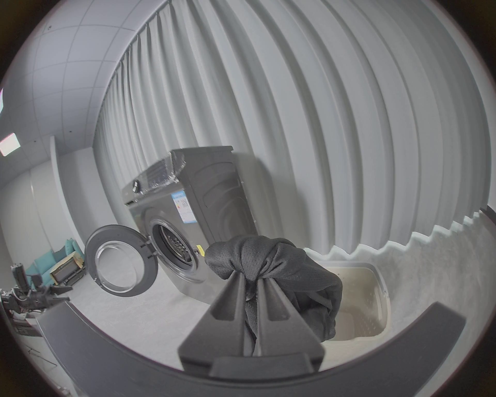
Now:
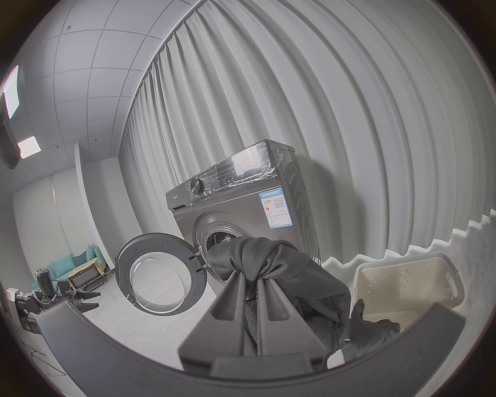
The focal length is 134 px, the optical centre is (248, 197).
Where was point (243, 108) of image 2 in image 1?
[194, 106]
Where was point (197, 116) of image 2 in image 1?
[157, 112]
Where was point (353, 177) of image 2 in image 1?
[295, 174]
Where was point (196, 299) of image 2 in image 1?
[150, 282]
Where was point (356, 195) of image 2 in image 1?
[298, 192]
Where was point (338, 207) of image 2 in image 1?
[278, 203]
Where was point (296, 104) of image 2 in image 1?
[242, 101]
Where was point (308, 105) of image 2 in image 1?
[250, 104]
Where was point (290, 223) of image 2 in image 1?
[195, 220]
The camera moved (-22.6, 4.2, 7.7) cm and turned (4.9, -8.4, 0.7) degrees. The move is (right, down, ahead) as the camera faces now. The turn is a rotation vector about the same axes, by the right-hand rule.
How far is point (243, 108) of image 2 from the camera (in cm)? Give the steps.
Same point in image 1: (194, 106)
Lens distortion: too large to triangulate
Estimated depth ~ 80.1 cm
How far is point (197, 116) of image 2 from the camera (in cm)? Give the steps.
Same point in image 1: (157, 112)
Lens distortion: too large to triangulate
Estimated depth ~ 100.9 cm
